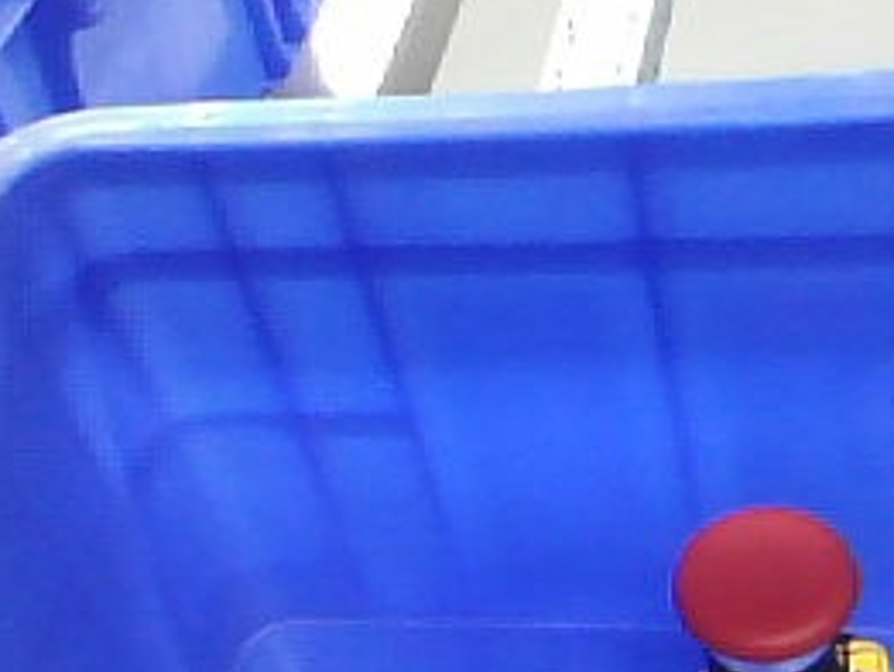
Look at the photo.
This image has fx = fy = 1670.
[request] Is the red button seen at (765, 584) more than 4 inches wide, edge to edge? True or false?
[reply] false
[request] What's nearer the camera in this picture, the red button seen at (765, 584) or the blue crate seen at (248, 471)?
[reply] Should be the red button.
